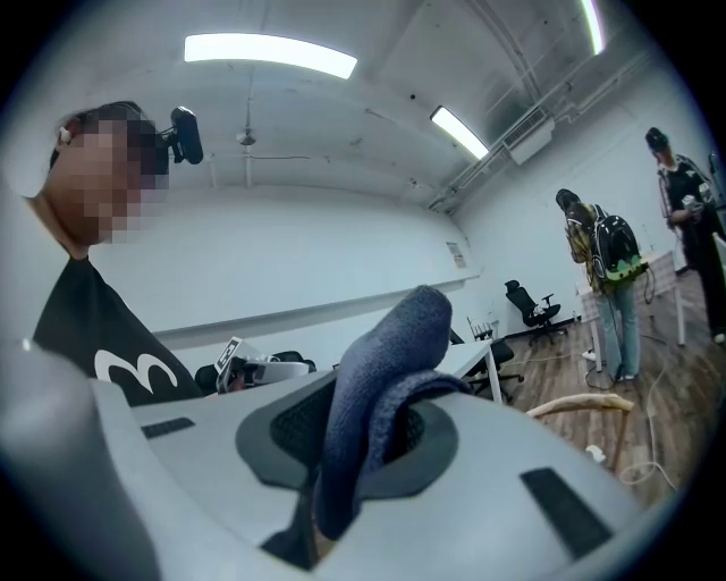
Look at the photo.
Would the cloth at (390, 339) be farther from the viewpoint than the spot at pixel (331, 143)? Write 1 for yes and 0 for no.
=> 0
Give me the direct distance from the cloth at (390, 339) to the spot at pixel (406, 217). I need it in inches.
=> Around 116.7 in, point to point.
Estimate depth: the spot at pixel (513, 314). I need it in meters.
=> It's 2.620 m away.
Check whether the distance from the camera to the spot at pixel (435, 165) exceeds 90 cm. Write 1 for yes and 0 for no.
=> 1
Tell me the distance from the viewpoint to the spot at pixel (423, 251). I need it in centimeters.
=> Roughly 251.4 cm.
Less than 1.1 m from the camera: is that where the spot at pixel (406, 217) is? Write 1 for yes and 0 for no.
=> 0
